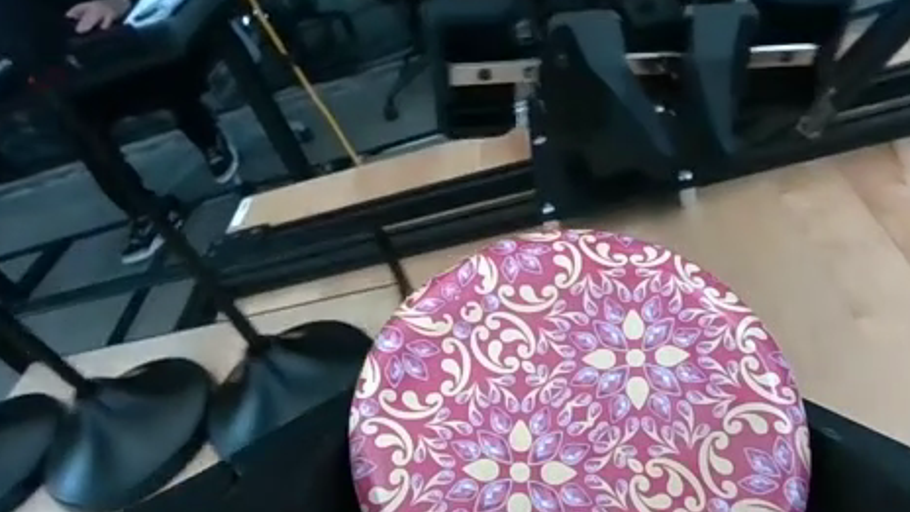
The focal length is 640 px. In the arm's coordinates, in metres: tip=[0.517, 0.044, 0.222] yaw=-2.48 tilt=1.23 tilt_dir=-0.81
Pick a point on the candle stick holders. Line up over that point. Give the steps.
Candle stick holders: pixel (130, 432)
Going straight down, the gripper lands at: (564, 413)
Gap right in the picture ≈ -0.170 m
Gap up in the picture ≈ 0.075 m (as if seen from straight overhead; perspective puts the point's pixel below the landing spot)
Picture right, in the arm's axes = (cos(yaw), sin(yaw)) = (cos(-2.48), sin(-2.48)) = (-0.789, -0.614)
Picture up, in the arm's axes = (-sin(yaw), cos(yaw)) = (0.614, -0.789)
Move = gap right × picture right + gap up × picture up = -0.170 × (-0.789, -0.614) + 0.075 × (0.614, -0.789) = (0.180, 0.045) m
Goal = tip + move = (0.517, 0.044) + (0.180, 0.045) = (0.697, 0.089) m
Distance to move = √(0.180² + 0.045²) = 0.186 m
Lined up before moving (within 0.02 m)? 0.186 ≥ 0.02, so no
